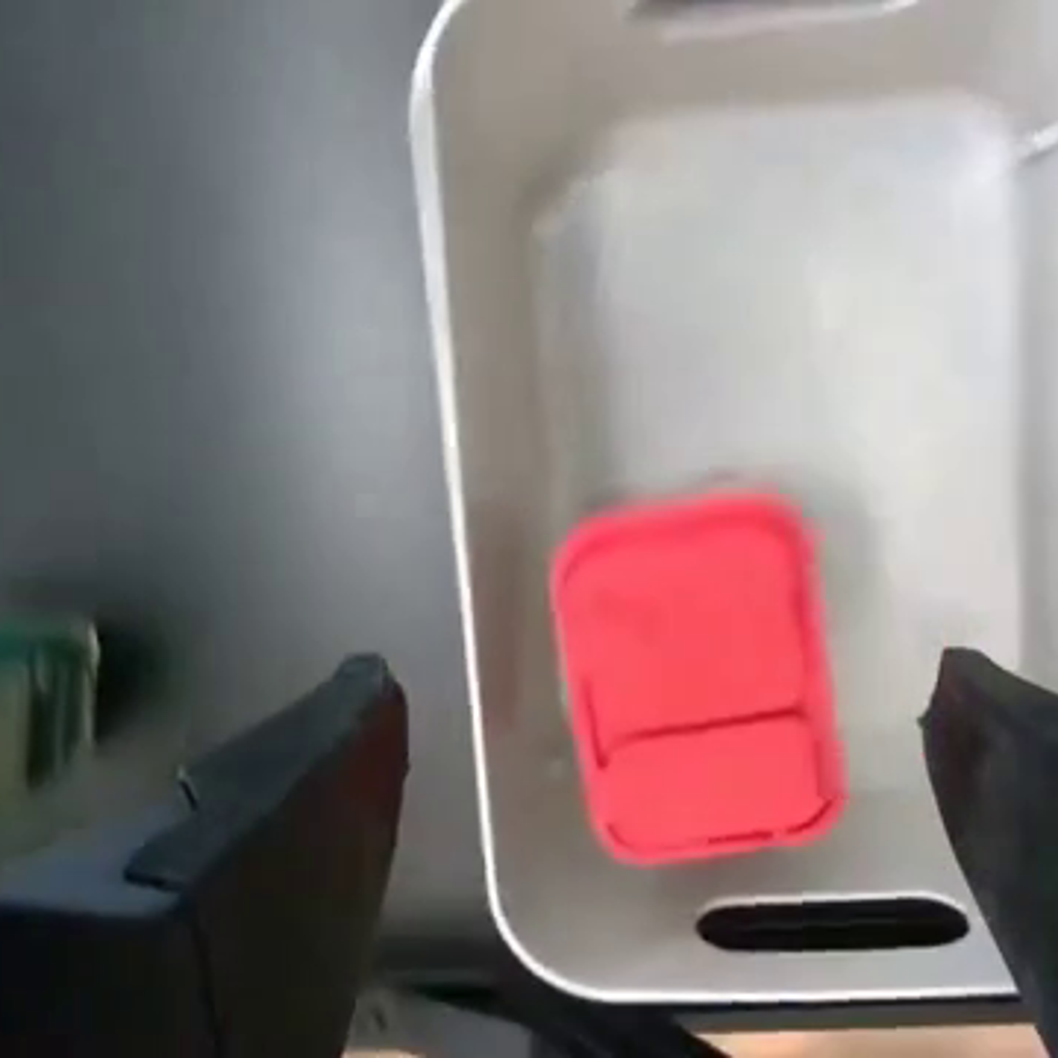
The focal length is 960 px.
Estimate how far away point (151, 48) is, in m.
0.248
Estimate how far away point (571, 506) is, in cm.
25.4
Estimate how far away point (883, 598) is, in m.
0.246
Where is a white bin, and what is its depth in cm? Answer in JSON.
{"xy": [506, 351], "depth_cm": 24.0}
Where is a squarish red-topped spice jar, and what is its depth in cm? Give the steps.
Location: (697, 674)
Opposite edges: (675, 501), (719, 857)
Apparent size = sqrt((719 - 675)^2 + (857 - 501)^2) = 359 px
Physical size ≈ 6.6 cm
Distance = focal length * physical size / apparent size = 960 * 6.6 / 359 = 17.6 cm
